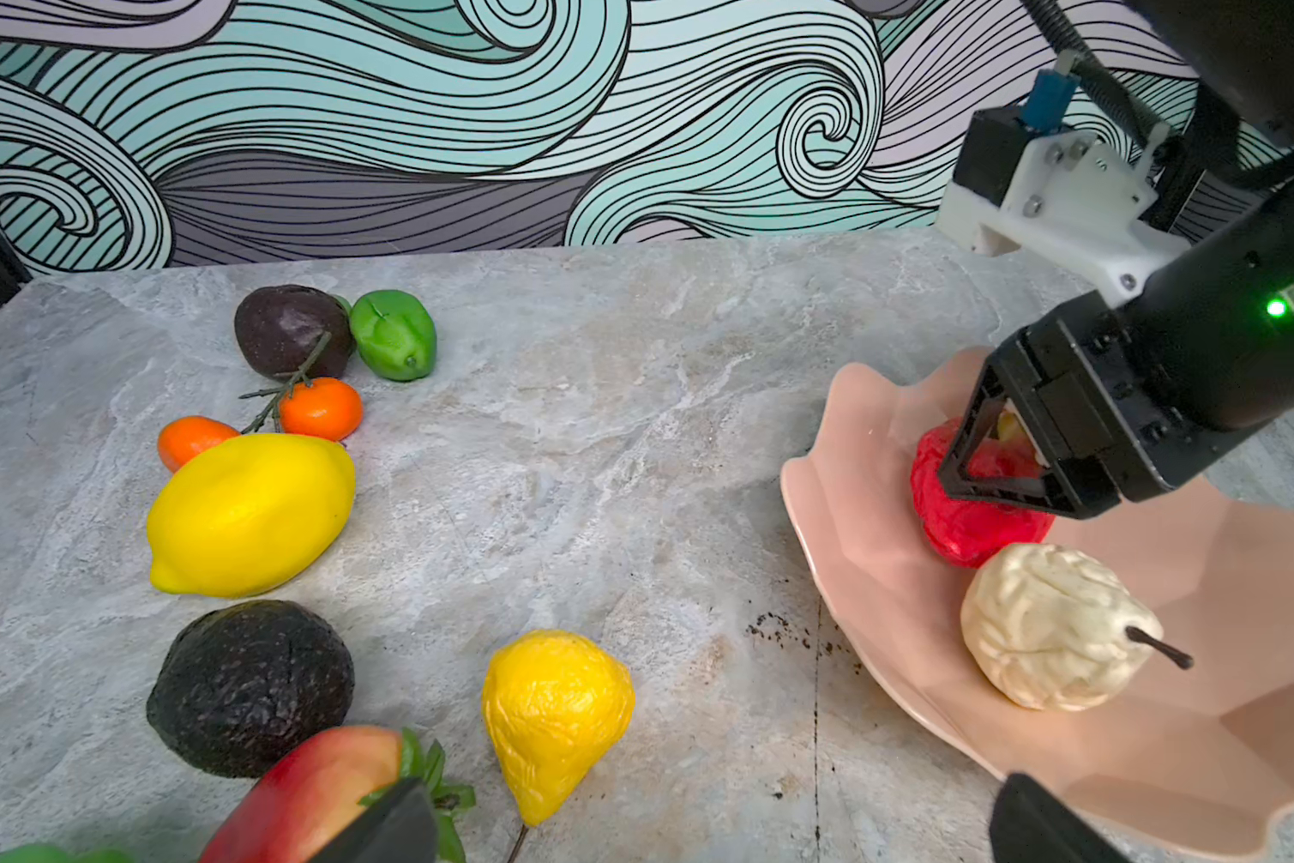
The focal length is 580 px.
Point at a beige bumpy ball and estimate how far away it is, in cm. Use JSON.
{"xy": [1047, 612], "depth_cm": 22.6}
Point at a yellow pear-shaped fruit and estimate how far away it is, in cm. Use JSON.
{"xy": [556, 686], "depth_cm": 20.4}
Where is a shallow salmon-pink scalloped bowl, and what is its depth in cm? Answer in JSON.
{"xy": [1224, 744], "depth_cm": 22.6}
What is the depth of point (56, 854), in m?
0.164
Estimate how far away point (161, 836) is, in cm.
21.0
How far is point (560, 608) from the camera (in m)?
0.286
